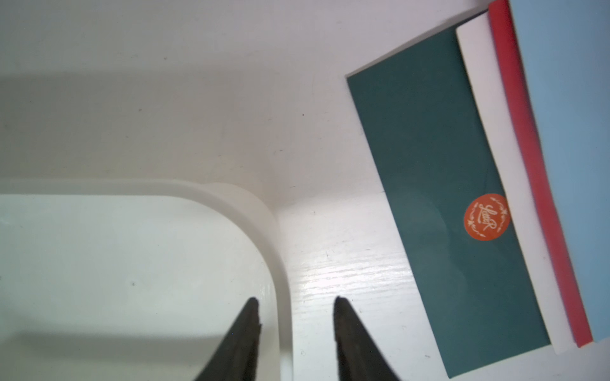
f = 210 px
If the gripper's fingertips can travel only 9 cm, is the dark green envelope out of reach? Yes
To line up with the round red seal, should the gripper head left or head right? Right
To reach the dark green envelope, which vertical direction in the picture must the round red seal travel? Up
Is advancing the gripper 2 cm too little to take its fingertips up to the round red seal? Yes
